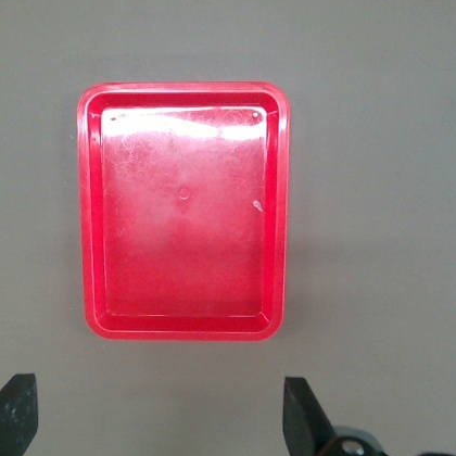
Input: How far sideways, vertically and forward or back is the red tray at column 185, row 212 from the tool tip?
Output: 0.4 cm right, 4.2 cm up, 40.8 cm forward
